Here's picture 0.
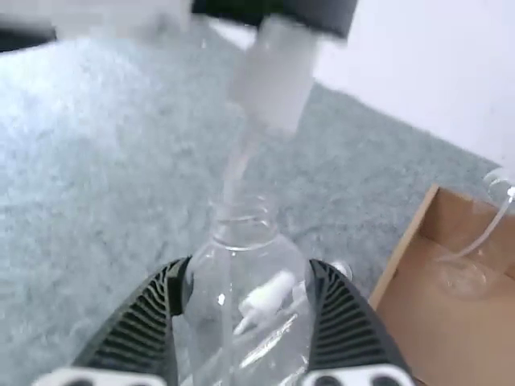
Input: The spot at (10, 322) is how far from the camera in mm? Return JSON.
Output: {"estimate_mm": 226}
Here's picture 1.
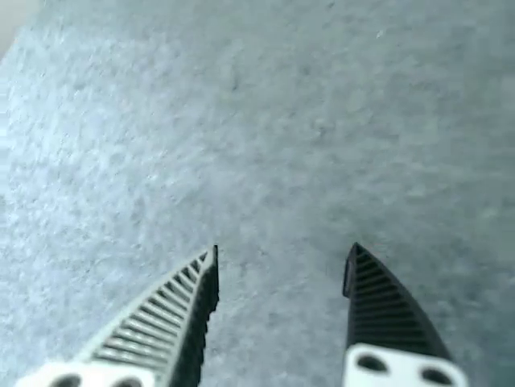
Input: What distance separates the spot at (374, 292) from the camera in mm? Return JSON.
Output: {"estimate_mm": 101}
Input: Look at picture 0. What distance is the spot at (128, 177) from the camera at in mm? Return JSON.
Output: {"estimate_mm": 324}
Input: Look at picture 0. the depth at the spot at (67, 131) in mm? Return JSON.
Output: {"estimate_mm": 363}
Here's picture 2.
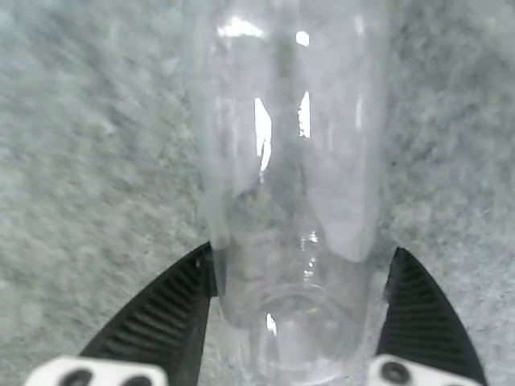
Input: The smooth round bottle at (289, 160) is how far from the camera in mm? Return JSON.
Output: {"estimate_mm": 105}
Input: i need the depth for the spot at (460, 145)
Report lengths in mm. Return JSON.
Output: {"estimate_mm": 112}
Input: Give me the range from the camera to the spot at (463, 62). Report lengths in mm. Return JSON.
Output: {"estimate_mm": 102}
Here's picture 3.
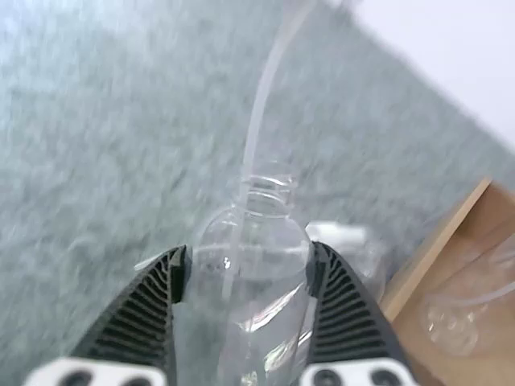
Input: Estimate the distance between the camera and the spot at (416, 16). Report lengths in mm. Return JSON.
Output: {"estimate_mm": 413}
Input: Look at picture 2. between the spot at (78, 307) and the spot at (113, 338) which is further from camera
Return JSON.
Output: {"estimate": "spot at (78, 307)"}
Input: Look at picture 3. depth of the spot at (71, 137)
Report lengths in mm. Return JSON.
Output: {"estimate_mm": 255}
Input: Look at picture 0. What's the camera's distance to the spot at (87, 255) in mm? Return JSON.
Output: {"estimate_mm": 262}
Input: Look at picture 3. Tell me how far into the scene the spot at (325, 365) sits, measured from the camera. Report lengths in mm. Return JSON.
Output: {"estimate_mm": 79}
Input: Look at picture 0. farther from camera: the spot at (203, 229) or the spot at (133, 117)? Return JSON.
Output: {"estimate": "spot at (133, 117)"}
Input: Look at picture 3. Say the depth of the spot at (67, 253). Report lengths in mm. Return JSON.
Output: {"estimate_mm": 205}
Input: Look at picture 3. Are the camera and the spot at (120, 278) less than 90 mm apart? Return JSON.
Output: {"estimate": false}
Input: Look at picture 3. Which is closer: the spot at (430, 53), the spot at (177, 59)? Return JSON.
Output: {"estimate": "spot at (177, 59)"}
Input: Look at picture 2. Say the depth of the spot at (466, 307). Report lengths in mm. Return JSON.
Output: {"estimate_mm": 137}
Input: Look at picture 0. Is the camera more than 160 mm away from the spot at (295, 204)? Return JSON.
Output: {"estimate": true}
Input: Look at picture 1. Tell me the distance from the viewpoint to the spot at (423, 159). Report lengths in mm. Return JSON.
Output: {"estimate_mm": 207}
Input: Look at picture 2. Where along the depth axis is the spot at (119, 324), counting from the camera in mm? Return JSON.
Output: {"estimate_mm": 89}
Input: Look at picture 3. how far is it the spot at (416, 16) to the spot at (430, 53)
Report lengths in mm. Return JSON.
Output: {"estimate_mm": 45}
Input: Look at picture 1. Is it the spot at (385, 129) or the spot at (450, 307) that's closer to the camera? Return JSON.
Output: {"estimate": "spot at (450, 307)"}
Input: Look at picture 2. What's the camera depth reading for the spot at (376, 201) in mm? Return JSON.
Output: {"estimate_mm": 118}
